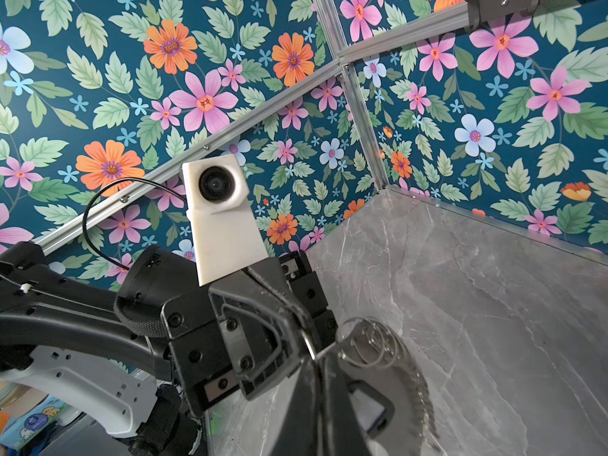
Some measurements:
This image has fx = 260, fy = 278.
Of the two, the surface at <512, 363> and the surface at <226, 126>, which is closest to the camera?
A) the surface at <226, 126>
B) the surface at <512, 363>
B)
Of the two, the surface at <277, 428> and the surface at <200, 113>, which is closest to the camera?
A) the surface at <200, 113>
B) the surface at <277, 428>
B)
Of the two, the surface at <344, 411> and the surface at <585, 139>, which is closest to the camera?
A) the surface at <585, 139>
B) the surface at <344, 411>
B)
Find the depth of the surface at <84, 434>.
A) 67.2 centimeters
B) 289.7 centimeters
C) 178.0 centimeters
D) 109.4 centimeters
A)
